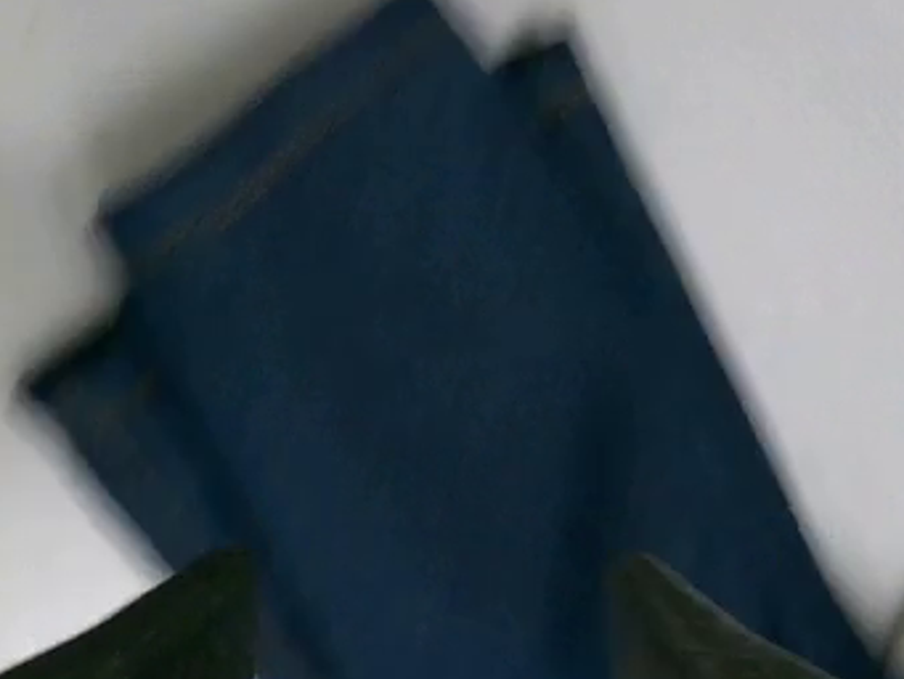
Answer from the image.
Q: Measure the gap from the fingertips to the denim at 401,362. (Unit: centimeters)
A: ~12.8 centimeters
